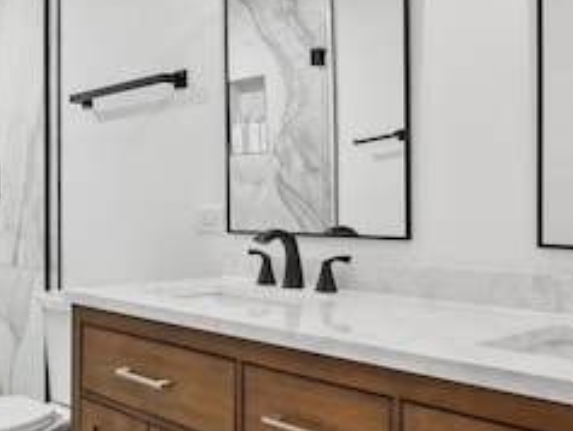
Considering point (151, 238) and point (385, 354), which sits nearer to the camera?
point (385, 354)

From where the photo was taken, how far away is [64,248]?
9.66 feet

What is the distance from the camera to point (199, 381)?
5.05ft

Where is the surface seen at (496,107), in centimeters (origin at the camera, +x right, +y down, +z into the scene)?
(45, -24, 173)

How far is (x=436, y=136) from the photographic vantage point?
183 cm

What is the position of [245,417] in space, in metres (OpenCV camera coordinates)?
(-0.09, 0.39, 1.45)

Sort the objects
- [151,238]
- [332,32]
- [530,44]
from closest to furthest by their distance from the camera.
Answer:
1. [530,44]
2. [332,32]
3. [151,238]

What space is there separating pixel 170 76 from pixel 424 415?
5.11 ft

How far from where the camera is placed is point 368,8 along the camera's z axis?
1.94 m

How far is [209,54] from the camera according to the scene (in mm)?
2352

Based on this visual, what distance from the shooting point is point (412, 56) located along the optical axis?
1868mm

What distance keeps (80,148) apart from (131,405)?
4.68 ft

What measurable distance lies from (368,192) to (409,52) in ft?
1.18

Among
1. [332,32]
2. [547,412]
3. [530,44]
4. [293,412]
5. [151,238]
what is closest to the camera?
[547,412]

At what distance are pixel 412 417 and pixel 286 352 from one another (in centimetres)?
26

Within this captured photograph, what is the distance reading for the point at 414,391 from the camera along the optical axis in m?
1.19

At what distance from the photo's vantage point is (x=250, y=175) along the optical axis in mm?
2236

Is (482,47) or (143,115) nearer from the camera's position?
(482,47)

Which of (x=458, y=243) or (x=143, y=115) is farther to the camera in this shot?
(x=143, y=115)

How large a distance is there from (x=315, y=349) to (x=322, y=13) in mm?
1069

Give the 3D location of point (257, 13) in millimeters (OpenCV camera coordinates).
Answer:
(-94, -594, 2191)

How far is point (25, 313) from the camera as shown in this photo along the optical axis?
3130mm

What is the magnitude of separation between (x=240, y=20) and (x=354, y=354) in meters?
1.30
